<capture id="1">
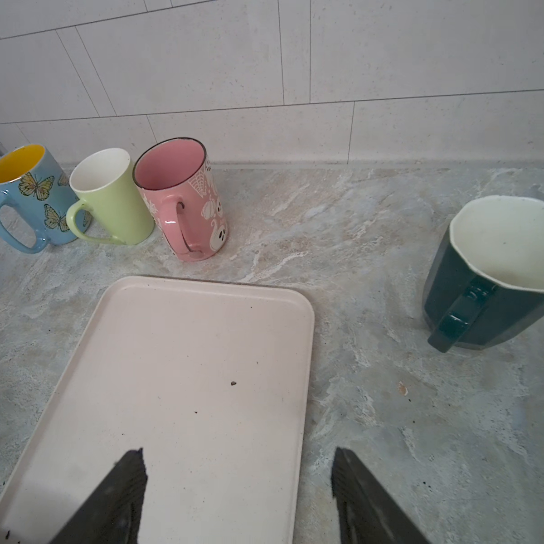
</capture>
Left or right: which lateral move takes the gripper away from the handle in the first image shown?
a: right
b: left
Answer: b
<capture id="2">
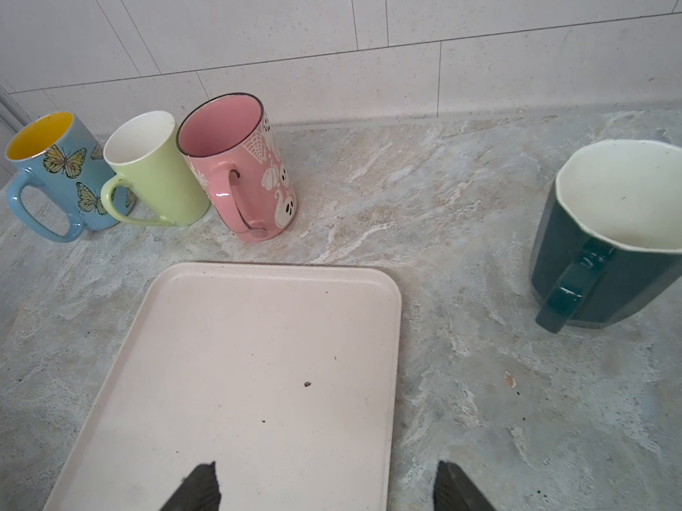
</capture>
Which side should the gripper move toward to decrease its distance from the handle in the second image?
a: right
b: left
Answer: a
